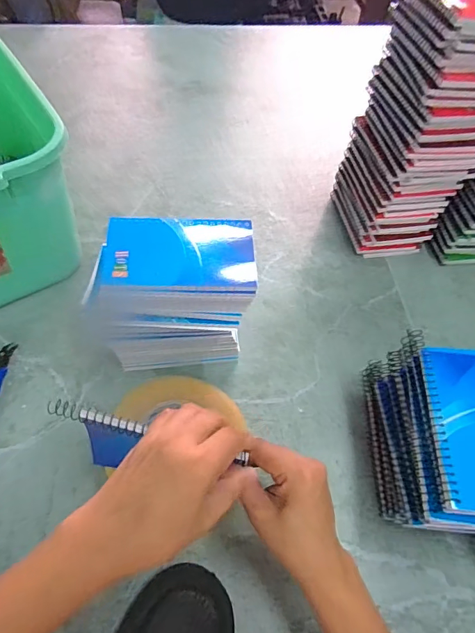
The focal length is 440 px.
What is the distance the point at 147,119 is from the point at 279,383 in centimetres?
56.9

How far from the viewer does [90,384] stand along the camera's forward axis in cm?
47.8

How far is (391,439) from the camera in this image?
1.355ft

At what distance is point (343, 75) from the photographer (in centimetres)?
88.4

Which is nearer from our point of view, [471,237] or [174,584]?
[174,584]

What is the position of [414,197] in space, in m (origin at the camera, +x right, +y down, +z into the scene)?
(0.215, -0.145, 0.558)

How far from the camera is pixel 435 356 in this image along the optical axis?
383mm

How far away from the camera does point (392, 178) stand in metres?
0.531

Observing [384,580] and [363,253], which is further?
[363,253]

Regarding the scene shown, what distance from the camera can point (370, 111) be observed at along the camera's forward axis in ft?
1.883

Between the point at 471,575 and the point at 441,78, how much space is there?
17.96 inches

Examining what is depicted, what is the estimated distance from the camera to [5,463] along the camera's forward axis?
1.376 ft

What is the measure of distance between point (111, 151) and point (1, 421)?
1.537ft

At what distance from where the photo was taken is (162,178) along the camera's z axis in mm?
690

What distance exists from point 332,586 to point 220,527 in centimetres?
12.6

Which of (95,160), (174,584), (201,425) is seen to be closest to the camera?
(201,425)

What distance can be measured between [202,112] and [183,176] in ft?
0.682

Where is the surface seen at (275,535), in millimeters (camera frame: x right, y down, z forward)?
(26, 156, 308)

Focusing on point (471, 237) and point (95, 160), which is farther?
point (95, 160)

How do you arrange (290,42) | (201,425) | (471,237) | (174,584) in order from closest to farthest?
(201,425)
(174,584)
(471,237)
(290,42)

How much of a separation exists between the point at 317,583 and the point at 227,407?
0.530ft

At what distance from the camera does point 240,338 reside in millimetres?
523

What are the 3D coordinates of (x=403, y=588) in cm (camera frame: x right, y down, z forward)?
(14.4, 24.0, 38.9)
